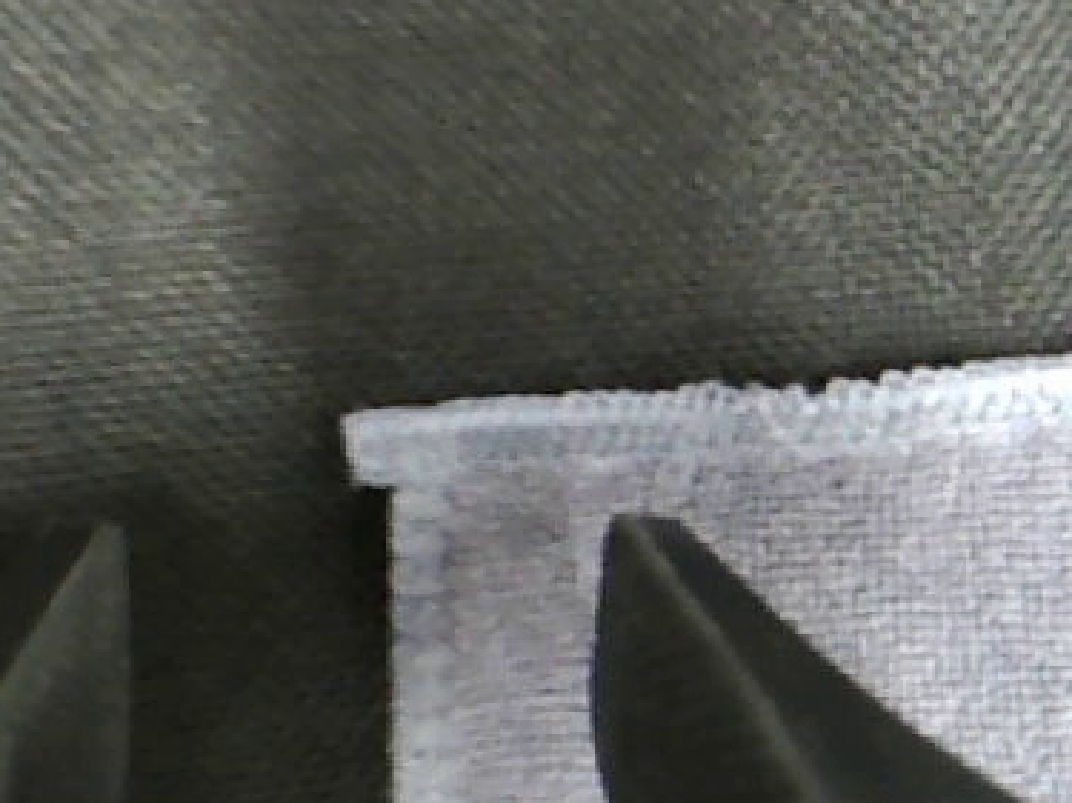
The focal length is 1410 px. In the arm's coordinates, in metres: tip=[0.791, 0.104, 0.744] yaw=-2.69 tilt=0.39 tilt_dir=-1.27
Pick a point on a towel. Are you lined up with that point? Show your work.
Towel: pixel (1021, 544)
Going straight down, the gripper lands at: (346, 592)
Offset right in the picture ≈ 0.065 m
Offset up in the picture ≈ 0.005 m
Picture right, in the arm's axes = (cos(yaw), sin(yaw)) = (cos(-2.69), sin(-2.69)) = (-0.900, -0.436)
Picture up, in the arm's axes = (-sin(yaw), cos(yaw)) = (0.436, -0.900)
Move = offset right · picture right + offset up · picture up = 0.065 · (-0.900, -0.436) + 0.005 · (0.436, -0.900) = (-0.056, -0.033) m
Goal = tip + move = (0.791, 0.104) + (-0.056, -0.033) = (0.735, 0.071) m
Length of the move = √((-0.056)² + (-0.033)²) = 0.065 m
Lined up (within 0.02 m)? 0.065 ≥ 0.02, so no
